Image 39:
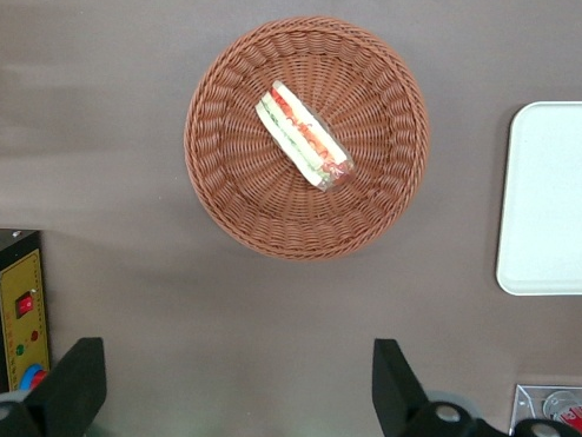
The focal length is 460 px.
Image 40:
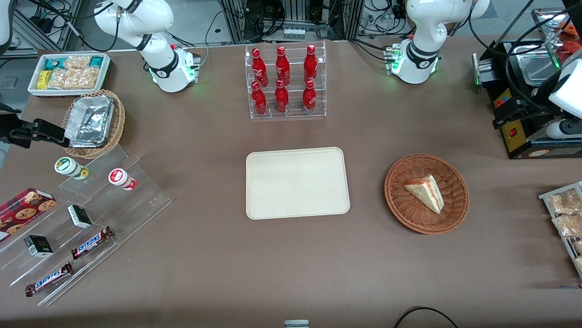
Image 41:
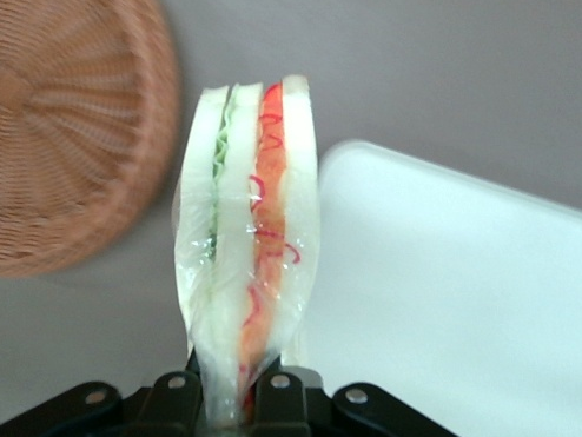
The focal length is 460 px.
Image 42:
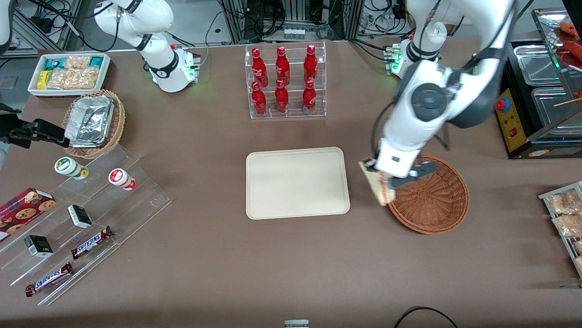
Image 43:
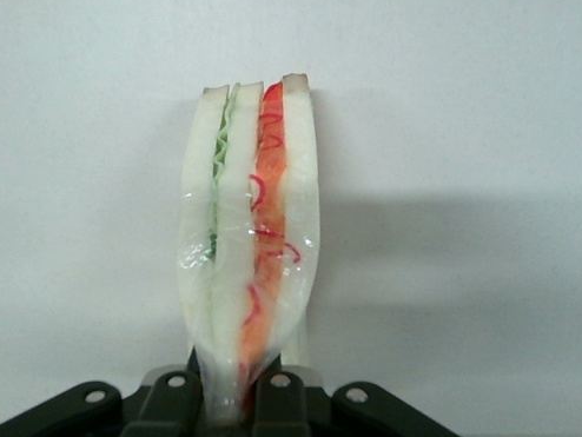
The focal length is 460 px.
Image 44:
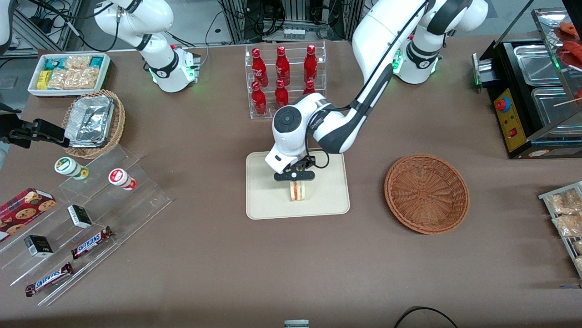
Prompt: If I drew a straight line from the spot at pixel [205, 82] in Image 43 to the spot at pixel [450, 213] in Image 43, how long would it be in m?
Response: That's roughly 0.137 m.

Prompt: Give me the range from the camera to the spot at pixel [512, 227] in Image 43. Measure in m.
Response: The depth is 0.230 m.

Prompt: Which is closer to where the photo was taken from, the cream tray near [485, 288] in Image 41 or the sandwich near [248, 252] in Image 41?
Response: It looks like the sandwich is nearer.

